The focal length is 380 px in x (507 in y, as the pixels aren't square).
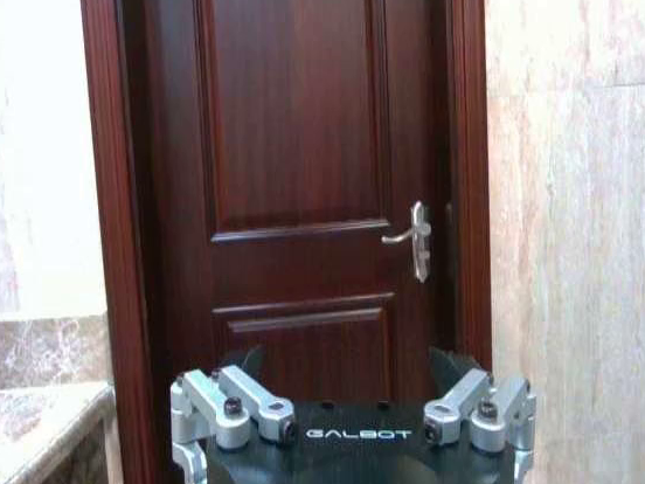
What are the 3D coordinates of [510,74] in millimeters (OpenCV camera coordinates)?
(404, -272, 809)

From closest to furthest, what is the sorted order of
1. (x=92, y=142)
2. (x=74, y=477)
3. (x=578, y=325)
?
(x=74, y=477), (x=92, y=142), (x=578, y=325)

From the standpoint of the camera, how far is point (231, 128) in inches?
35.20

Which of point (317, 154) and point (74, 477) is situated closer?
point (74, 477)

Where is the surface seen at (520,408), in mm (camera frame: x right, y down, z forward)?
(76, 48, 146)

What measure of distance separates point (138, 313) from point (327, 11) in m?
0.659

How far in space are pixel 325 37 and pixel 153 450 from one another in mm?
791

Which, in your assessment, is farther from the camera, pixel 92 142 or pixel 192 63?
pixel 192 63

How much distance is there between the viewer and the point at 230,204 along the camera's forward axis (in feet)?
2.967

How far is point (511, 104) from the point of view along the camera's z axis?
0.812 metres

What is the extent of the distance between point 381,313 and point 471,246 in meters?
0.245

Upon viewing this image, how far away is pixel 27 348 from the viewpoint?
0.799m

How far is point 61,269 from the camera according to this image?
80.9 centimetres

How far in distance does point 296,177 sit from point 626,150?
2.421ft

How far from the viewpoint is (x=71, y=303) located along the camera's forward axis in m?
0.812

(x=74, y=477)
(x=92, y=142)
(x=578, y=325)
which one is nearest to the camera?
(x=74, y=477)

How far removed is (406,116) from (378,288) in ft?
1.035

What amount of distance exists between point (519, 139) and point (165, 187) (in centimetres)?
80.2

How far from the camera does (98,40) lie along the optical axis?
0.770 metres

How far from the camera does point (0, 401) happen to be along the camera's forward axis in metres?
0.764

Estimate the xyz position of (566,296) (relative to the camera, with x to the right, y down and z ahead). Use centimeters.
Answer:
(53.9, 9.0, 83.5)

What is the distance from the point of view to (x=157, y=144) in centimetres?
88.5
